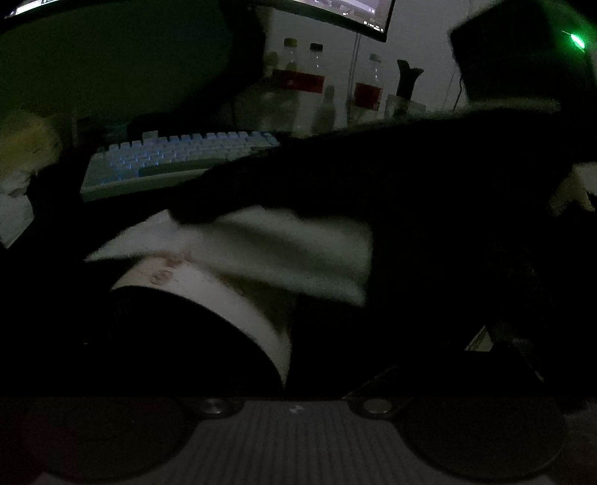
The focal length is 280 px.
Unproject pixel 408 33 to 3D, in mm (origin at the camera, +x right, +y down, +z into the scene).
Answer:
(363, -701, 601)

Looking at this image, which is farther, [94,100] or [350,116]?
[350,116]

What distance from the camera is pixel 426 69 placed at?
718mm

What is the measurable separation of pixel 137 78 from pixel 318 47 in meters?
0.393

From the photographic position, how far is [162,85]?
1.467 feet

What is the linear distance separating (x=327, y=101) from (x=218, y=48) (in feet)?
1.067

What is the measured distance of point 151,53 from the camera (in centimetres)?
38.8

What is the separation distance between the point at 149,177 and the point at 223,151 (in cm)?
12.2

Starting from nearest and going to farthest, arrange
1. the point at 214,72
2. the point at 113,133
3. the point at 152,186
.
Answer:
the point at 152,186 → the point at 113,133 → the point at 214,72

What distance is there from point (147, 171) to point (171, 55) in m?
0.329

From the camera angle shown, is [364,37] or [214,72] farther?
[364,37]

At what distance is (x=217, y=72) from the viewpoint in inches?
19.04

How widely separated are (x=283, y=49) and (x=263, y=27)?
72 mm

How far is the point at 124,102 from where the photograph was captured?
424mm

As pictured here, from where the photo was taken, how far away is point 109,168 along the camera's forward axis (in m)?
0.292

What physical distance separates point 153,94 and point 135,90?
0.042 metres

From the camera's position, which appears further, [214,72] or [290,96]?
[290,96]

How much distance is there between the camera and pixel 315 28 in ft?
1.660

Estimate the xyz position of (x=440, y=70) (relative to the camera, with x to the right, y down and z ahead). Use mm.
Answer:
(546, -690, 743)

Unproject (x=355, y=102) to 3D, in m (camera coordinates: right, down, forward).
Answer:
(0.153, -0.377, 0.590)

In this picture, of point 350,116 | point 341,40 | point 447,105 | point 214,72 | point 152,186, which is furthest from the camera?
point 447,105

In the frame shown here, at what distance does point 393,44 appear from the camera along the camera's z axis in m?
0.614

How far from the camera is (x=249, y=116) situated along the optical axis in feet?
1.944
